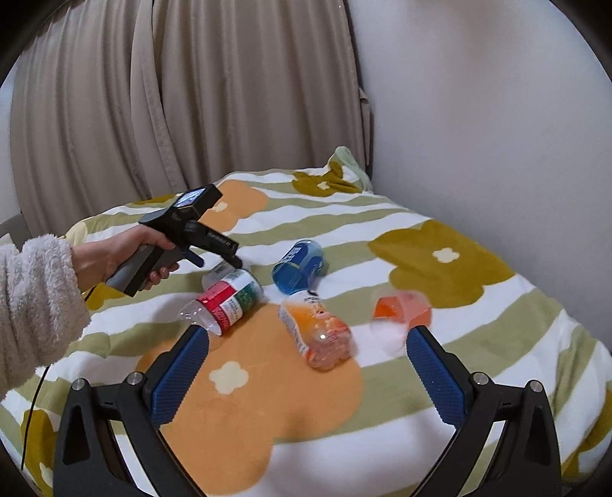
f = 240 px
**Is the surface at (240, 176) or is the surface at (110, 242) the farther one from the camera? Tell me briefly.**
The surface at (240, 176).

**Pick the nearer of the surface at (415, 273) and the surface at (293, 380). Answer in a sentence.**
The surface at (293, 380) is nearer the lens.

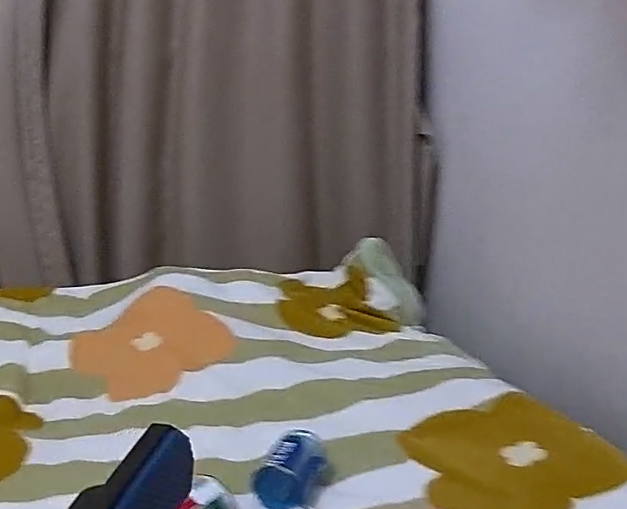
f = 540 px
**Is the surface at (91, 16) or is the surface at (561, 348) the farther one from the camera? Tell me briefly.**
The surface at (91, 16).

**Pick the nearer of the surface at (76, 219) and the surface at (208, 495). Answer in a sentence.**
The surface at (208, 495) is nearer the lens.

